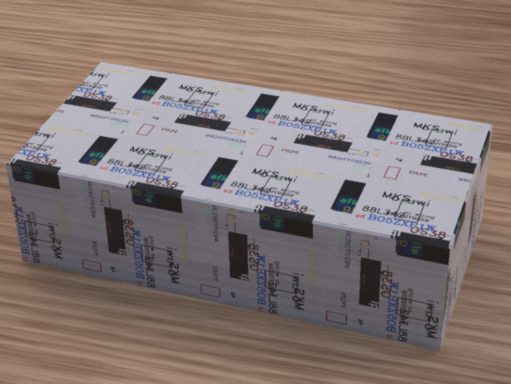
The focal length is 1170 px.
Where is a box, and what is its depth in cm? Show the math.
Location: (257, 199)
Endpoints: (26, 143), (475, 239)
Size in pixels = sqrt((475 - 26)**2 + (239 - 143)**2) = 459 px
True size ~ 18.7 cm
Depth = focal length * true size / size in pixels = 1170 * 18.7 / 459 = 47.7 cm
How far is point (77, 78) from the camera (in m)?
0.62
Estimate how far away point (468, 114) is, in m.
0.58
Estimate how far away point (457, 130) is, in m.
0.47
